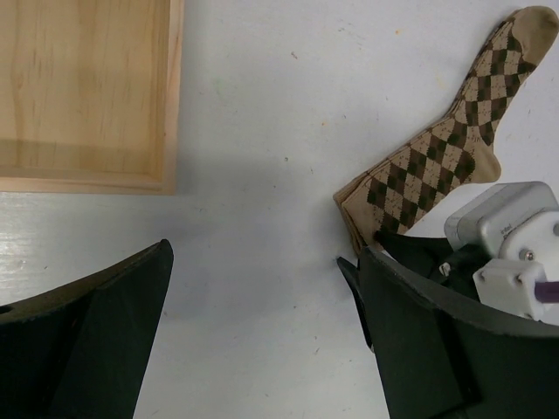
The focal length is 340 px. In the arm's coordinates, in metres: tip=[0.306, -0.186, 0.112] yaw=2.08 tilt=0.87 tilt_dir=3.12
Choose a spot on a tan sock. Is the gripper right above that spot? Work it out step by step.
Tan sock: at (389, 196)
Where the gripper would land: (195, 216)
Gap right in the picture ≈ 0.173 m
Gap up in the picture ≈ 0.006 m
Picture right, in the arm's axes = (cos(yaw), sin(yaw)) = (cos(2.08), sin(2.08)) = (-0.487, 0.873)
Picture up, in the arm's axes = (-sin(yaw), cos(yaw)) = (-0.873, -0.487)
Move = gap right · picture right + gap up · picture up = 0.173 · (-0.487, 0.873) + 0.006 · (-0.873, -0.487) = (-0.089, 0.148) m
Target = tip + move = (0.306, -0.186) + (-0.089, 0.148) = (0.217, -0.038) m
Length of the move = √((-0.089)² + 0.148²) = 0.173 m
Lined up (within 0.02 m)? 0.173 ≥ 0.02, so no
